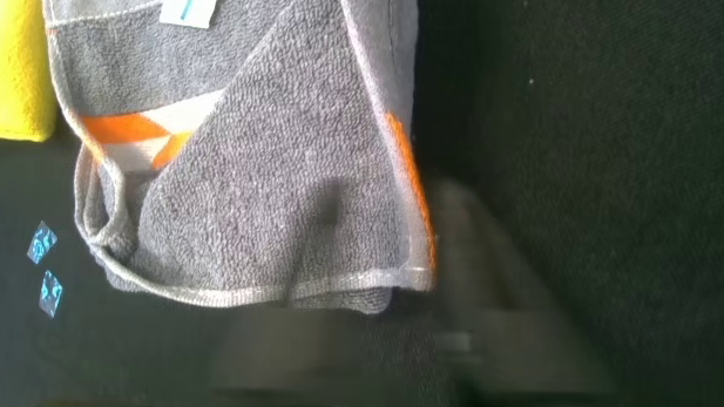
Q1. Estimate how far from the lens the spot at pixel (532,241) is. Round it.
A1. 16 centimetres.

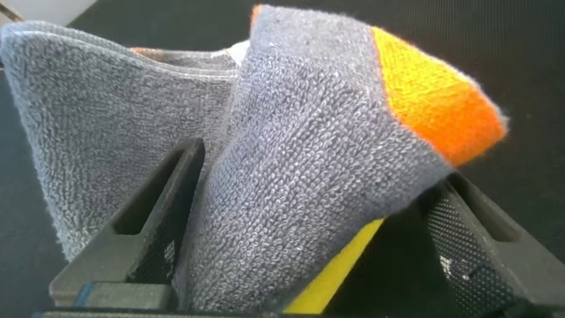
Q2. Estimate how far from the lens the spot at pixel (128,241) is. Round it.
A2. 8 centimetres.

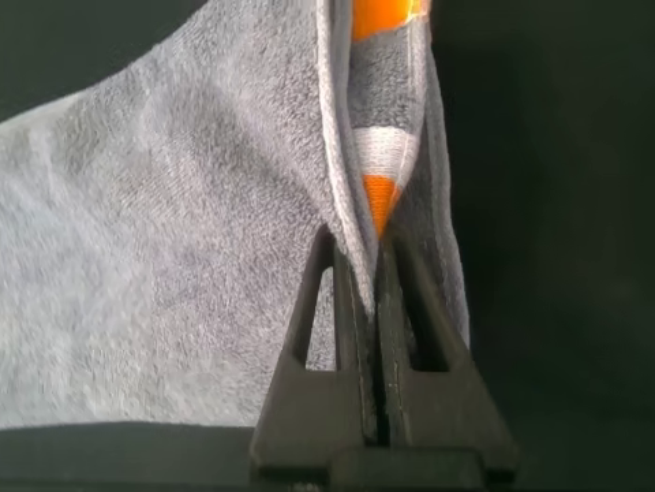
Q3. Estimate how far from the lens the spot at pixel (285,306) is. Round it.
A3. 17 centimetres.

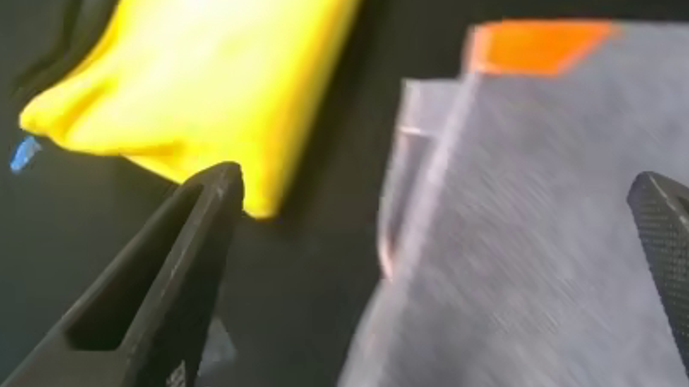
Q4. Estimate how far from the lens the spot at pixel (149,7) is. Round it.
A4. 30 centimetres.

